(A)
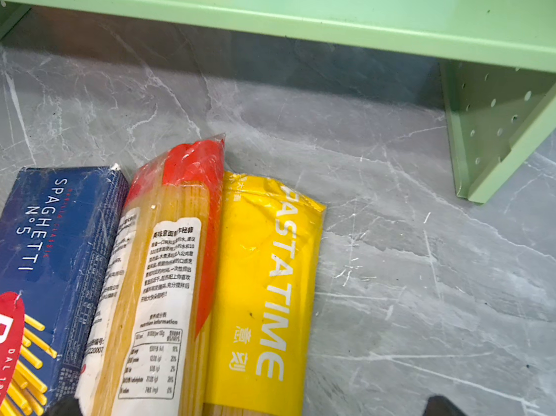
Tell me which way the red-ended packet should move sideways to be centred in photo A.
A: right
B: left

A

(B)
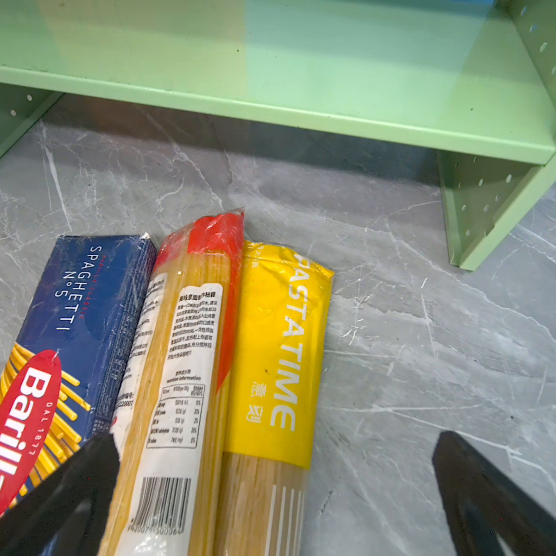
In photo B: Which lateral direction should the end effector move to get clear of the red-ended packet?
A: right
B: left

A

